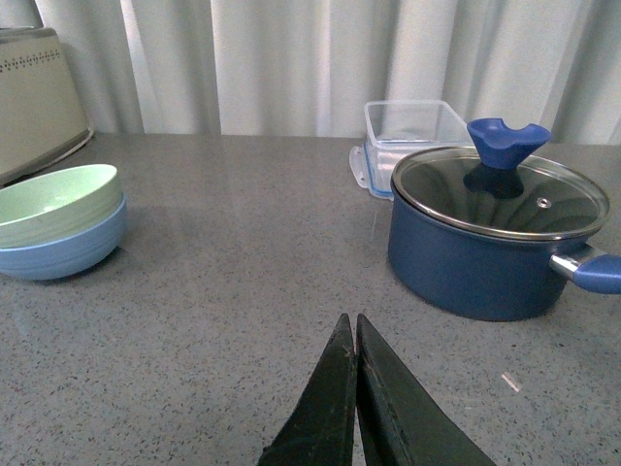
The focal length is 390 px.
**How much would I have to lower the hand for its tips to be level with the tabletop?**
About 15.5 centimetres

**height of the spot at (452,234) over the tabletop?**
About 7.7 centimetres

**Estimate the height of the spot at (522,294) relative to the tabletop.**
About 3.3 centimetres

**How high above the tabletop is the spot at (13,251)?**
About 5.6 centimetres

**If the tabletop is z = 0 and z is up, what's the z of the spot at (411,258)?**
About 3.6 centimetres

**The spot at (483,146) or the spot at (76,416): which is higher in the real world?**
The spot at (483,146)

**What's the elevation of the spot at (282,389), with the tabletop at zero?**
About 0.0 centimetres

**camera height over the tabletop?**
About 22.8 centimetres

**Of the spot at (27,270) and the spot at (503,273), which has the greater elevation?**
The spot at (503,273)

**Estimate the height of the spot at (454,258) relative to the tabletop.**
About 5.7 centimetres

